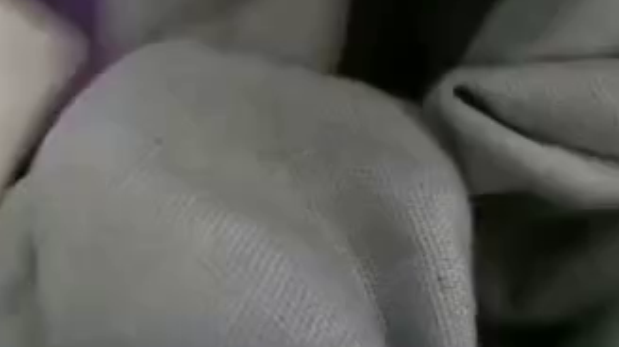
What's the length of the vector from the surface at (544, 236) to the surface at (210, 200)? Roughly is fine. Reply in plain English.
The actual distance between the surface at (544, 236) and the surface at (210, 200) is close to 7 cm.
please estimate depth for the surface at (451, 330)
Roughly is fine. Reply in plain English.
The z-distance from the camera to the surface at (451, 330) is 6 cm.
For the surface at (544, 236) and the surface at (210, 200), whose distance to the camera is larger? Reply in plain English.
Between the surface at (544, 236) and the surface at (210, 200), the more distant from the lens is the surface at (544, 236).
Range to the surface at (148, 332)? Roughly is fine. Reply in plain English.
Relative to the camera, the surface at (148, 332) sits at a depth of 6 cm.
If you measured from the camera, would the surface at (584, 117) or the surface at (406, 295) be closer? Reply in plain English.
Between the surface at (584, 117) and the surface at (406, 295), the one closer to the camera is the surface at (406, 295).
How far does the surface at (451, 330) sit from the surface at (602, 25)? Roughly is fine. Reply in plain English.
Taking depth into account, the surface at (602, 25) and the surface at (451, 330) are 5 cm apart.
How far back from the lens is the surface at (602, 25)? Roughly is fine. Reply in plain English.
From the lens, the surface at (602, 25) is about 9 cm away.
